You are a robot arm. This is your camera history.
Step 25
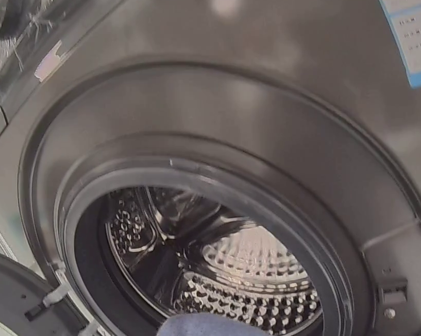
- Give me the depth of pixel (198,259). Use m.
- about 0.605 metres
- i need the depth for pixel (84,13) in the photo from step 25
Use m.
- about 0.161 metres
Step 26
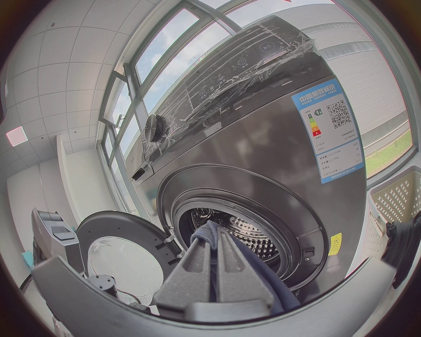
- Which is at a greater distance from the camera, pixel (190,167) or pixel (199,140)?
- pixel (190,167)
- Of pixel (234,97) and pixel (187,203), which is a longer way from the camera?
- pixel (187,203)
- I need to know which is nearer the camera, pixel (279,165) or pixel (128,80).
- pixel (279,165)
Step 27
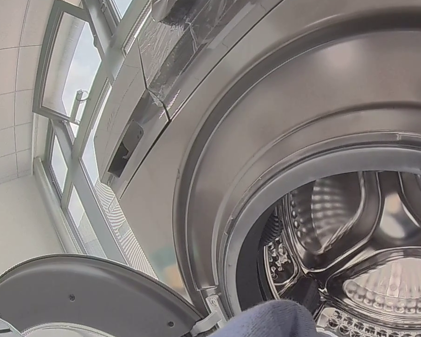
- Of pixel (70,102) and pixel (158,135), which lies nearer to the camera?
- pixel (158,135)
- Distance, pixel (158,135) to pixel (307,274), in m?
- about 0.449 metres
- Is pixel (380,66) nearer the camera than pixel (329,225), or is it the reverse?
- pixel (380,66)
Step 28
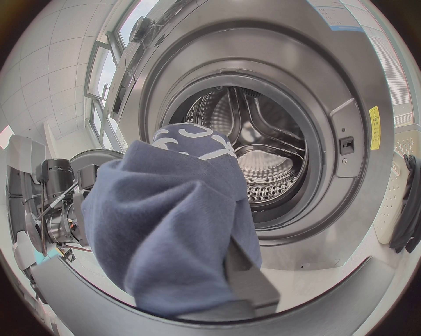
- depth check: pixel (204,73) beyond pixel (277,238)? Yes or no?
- no
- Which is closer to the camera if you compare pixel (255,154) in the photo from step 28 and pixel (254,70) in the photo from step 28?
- pixel (254,70) in the photo from step 28
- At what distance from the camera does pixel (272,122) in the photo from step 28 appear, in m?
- about 0.356 metres
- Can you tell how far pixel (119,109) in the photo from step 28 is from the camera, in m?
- about 0.252 metres
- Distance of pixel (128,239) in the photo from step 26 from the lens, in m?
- about 0.283 metres
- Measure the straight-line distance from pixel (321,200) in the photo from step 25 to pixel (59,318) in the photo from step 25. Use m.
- about 0.358 metres
